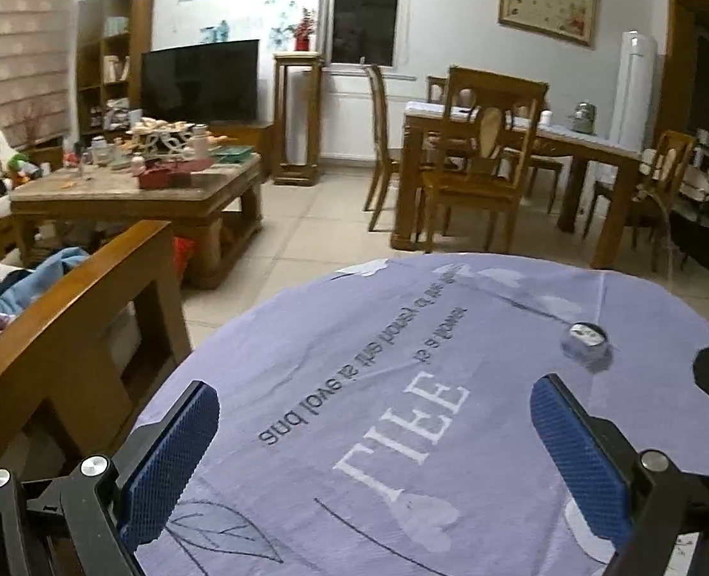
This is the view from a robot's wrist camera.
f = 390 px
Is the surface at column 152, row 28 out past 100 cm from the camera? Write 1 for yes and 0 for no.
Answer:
1
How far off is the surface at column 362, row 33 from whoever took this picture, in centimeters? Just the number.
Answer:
310.2
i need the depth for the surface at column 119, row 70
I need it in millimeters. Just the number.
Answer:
2978
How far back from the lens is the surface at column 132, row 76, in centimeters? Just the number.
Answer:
296.5
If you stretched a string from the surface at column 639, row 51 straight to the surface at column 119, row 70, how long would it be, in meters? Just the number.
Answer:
4.993
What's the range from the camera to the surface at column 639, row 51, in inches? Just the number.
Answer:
92.8
